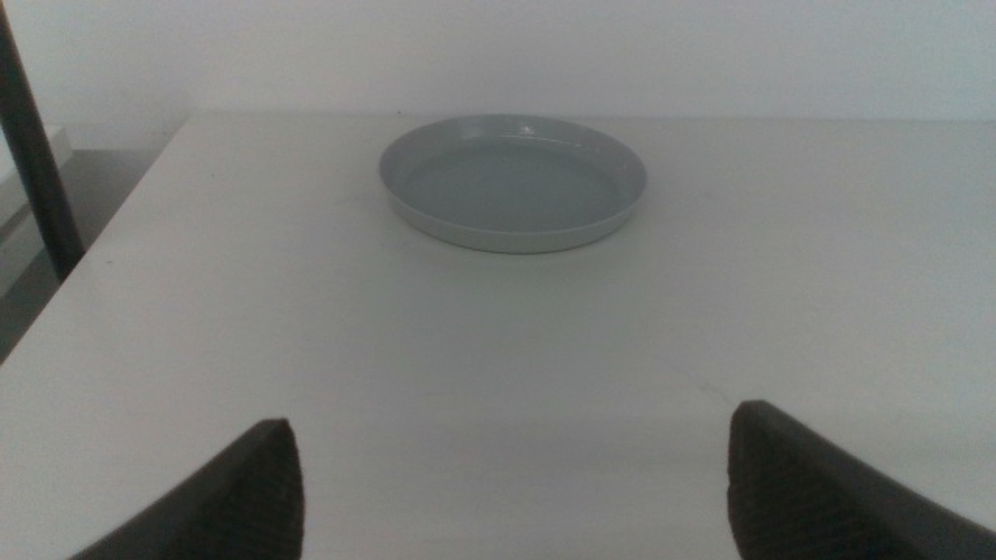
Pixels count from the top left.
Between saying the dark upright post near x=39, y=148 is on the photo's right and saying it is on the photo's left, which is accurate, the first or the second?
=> the second
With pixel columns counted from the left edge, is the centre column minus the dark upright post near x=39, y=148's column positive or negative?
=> positive
